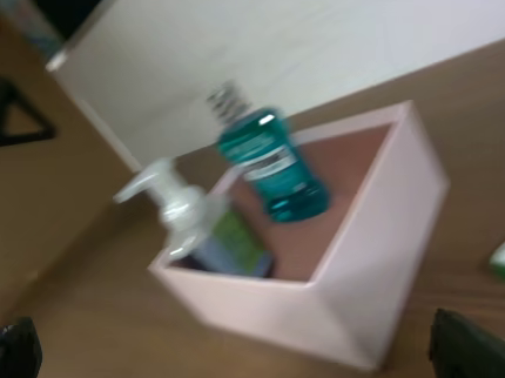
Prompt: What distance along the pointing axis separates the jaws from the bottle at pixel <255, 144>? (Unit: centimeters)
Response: about 30.5 cm

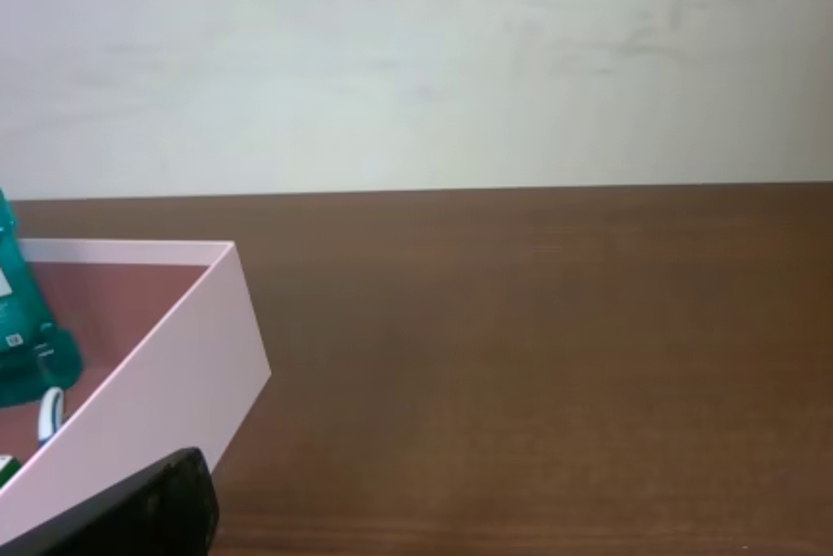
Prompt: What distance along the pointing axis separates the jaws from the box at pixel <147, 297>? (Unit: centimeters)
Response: about 24.4 cm

